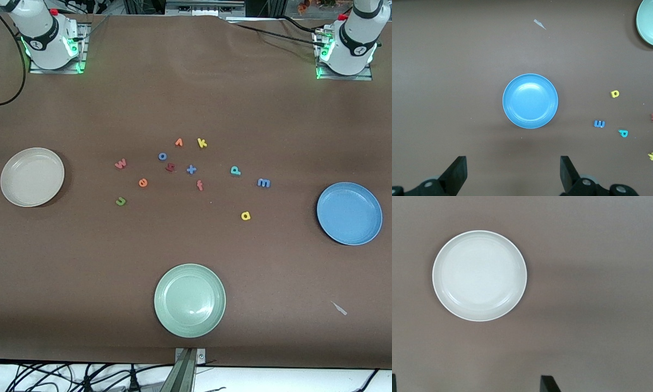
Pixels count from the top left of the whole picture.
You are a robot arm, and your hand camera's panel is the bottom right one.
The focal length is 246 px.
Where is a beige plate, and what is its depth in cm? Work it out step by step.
Pixel: (479, 275)
Edge pixels: (432, 275), (527, 275)
Apparent size = 527 − 432 = 95 px
True size ≈ 20.0 cm
Depth = focal length × true size / apparent size = 246 × 20.0 / 95 = 51.8 cm
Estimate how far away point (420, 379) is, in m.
0.62
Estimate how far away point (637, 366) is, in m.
0.63
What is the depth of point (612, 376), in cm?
63.6
